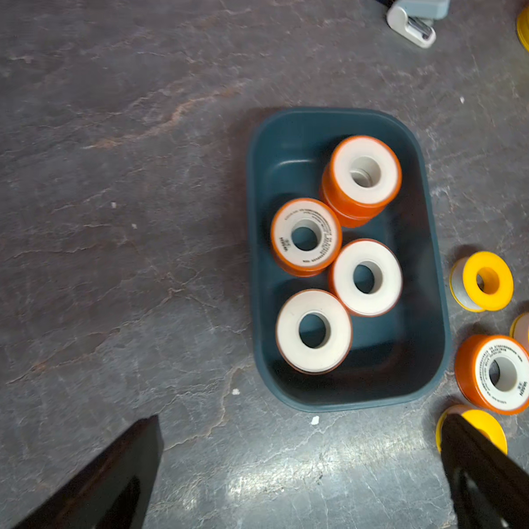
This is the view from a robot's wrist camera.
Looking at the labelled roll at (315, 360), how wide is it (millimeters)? 70 mm
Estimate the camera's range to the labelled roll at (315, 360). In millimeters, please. 265 mm
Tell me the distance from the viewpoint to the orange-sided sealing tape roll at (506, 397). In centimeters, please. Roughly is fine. 29 cm
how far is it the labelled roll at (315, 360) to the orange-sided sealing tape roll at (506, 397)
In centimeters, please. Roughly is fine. 19 cm
